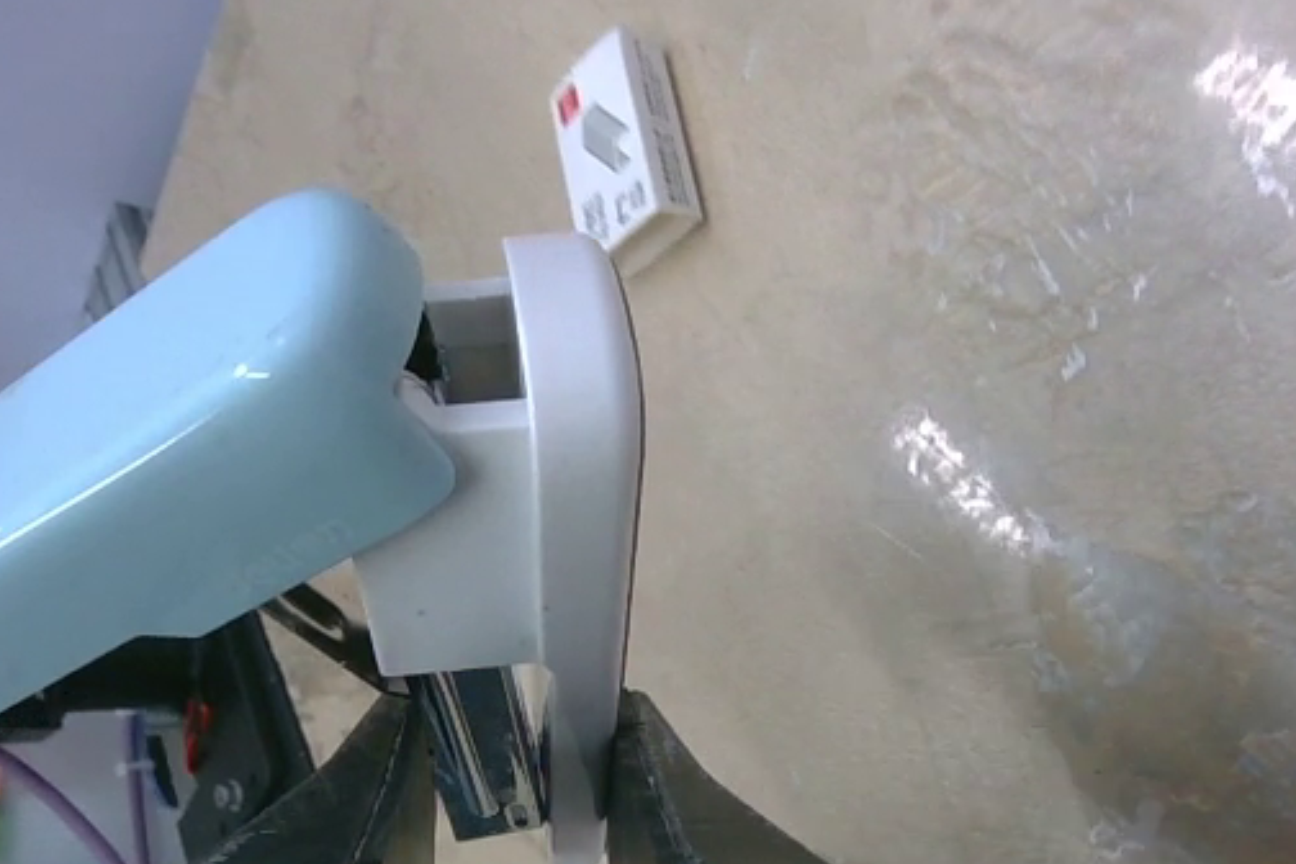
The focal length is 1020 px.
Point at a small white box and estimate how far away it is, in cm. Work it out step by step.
Pixel: (628, 171)
Opposite edges: (597, 41), (648, 262)
Apparent span = √((648 - 597)² + (262 - 41)²) = 227 px
Actual span ≈ 5.8 cm
Distance from the camera = focal length × actual span / apparent span = 1020 × 5.8 / 227 = 26.1 cm
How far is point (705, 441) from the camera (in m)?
0.249
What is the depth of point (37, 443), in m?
0.090
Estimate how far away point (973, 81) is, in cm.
19.7
